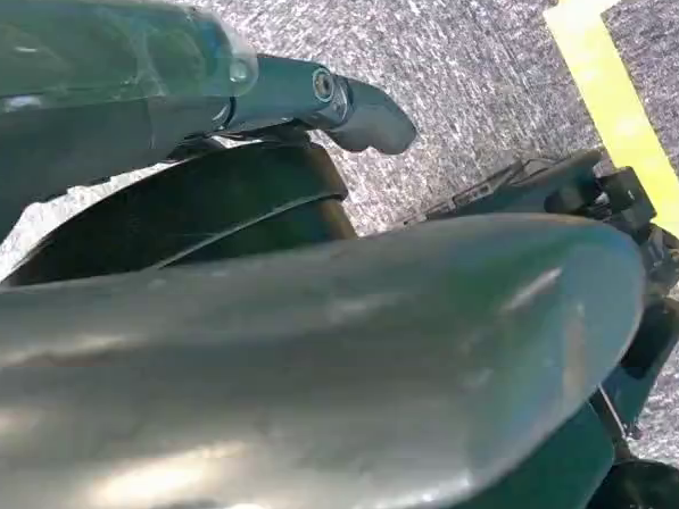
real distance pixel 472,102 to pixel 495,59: 5.0cm.
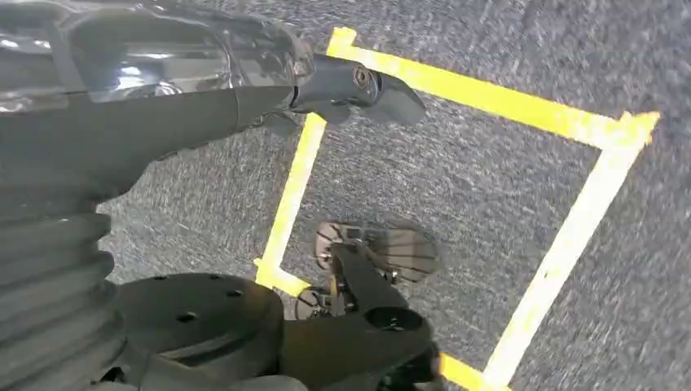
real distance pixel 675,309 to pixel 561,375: 16.9cm.
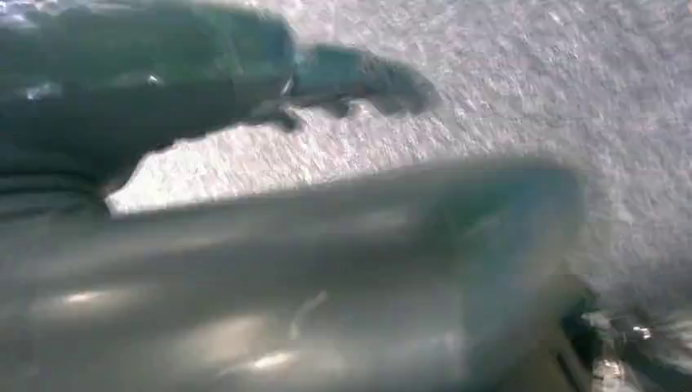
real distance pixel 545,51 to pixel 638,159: 19.1cm.
